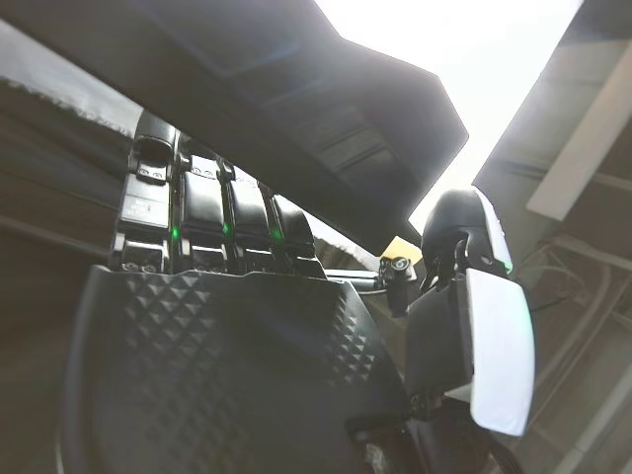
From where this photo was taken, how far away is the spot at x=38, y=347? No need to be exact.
0.4 meters
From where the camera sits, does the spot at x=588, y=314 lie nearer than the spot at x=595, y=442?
no
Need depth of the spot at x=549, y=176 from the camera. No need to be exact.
1.8 meters
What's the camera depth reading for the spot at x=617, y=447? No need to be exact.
1.7 meters
